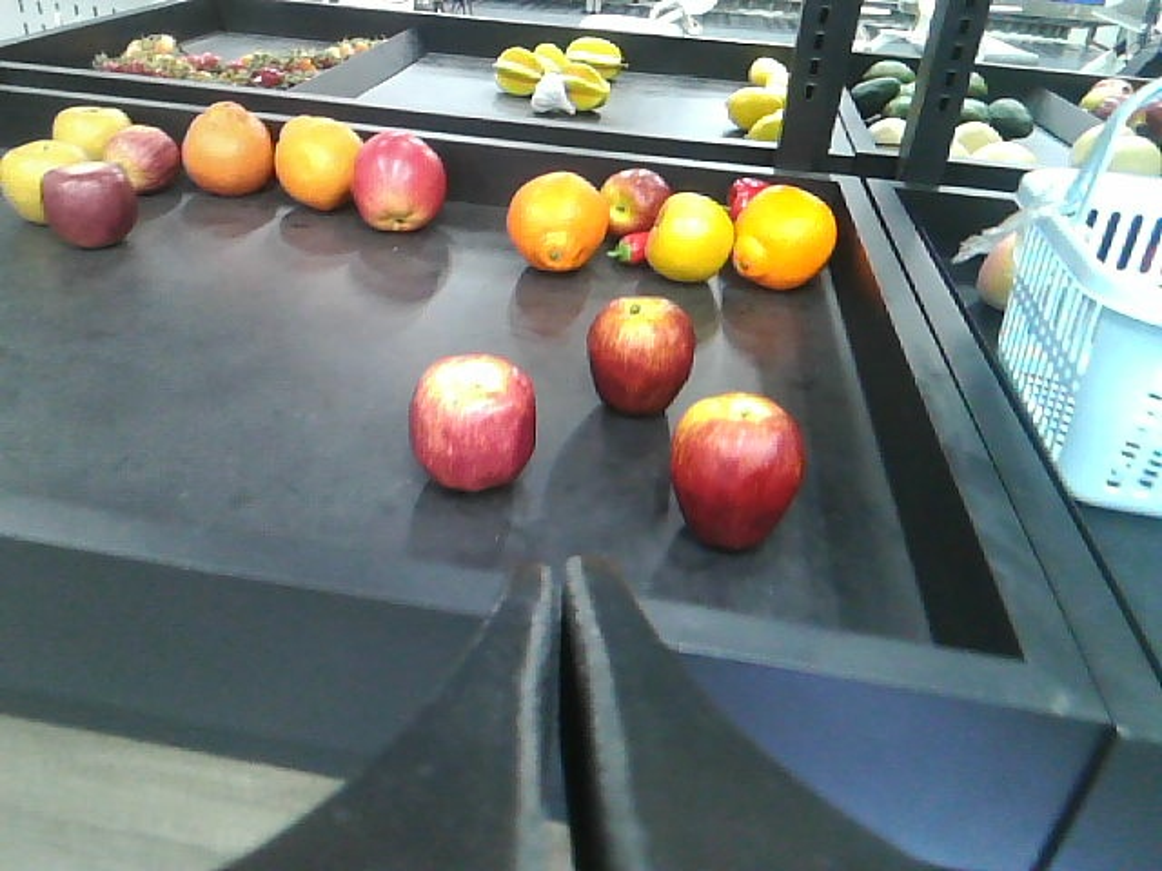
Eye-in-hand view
Give an estimate of the distance between the yellow fruit seen at (x=692, y=236) and the basket seen at (x=1083, y=313).
13.5 inches
Is the dark apple seen at (x=643, y=340)'s width under 2 inches? Reply YES or NO.
NO
teleop here, will the orange seen at (x=558, y=216) fit between the pads at 2 inches open? Reply YES or NO.
NO
